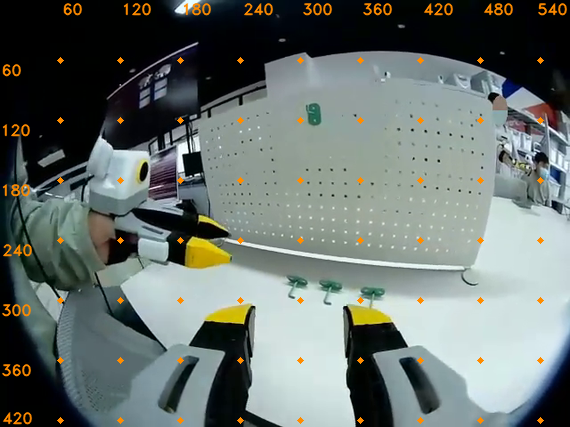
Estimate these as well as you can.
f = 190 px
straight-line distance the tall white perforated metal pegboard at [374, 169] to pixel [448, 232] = 20.2 cm
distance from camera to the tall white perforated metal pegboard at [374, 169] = 31.2 cm
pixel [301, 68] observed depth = 219.7 cm
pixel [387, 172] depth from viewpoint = 30.3 cm
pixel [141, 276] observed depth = 38.5 cm
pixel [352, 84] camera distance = 26.4 cm
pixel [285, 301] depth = 31.5 cm
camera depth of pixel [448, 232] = 28.7 cm
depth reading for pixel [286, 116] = 33.7 cm
